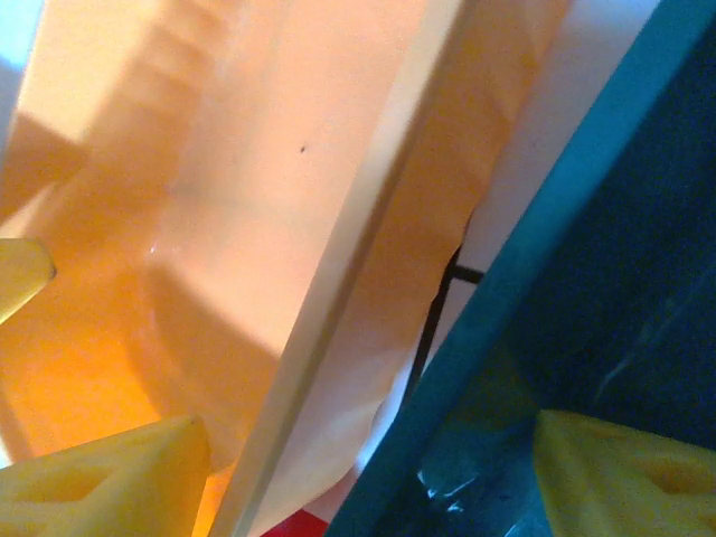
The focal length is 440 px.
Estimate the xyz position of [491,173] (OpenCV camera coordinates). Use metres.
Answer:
(0.036, -0.027, 0.119)

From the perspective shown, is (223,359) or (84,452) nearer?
(84,452)

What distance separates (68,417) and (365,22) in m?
0.174

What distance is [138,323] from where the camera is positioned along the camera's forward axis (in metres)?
0.203

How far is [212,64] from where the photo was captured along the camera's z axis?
188 millimetres

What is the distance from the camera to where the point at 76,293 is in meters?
0.188

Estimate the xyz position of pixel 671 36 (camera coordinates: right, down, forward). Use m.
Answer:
(0.039, -0.030, 0.055)

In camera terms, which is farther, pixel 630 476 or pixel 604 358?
pixel 604 358

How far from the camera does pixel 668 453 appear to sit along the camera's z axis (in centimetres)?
6.9

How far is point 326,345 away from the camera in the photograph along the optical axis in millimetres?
66

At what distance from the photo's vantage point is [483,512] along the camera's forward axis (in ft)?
0.330

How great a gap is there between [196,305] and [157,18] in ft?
0.376

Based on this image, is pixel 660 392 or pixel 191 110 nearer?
pixel 660 392

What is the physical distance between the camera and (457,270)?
122mm

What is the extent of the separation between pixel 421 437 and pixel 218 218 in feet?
0.465

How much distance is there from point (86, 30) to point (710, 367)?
0.689 feet

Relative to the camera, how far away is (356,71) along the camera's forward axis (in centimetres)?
15.1

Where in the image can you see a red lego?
[285,524]
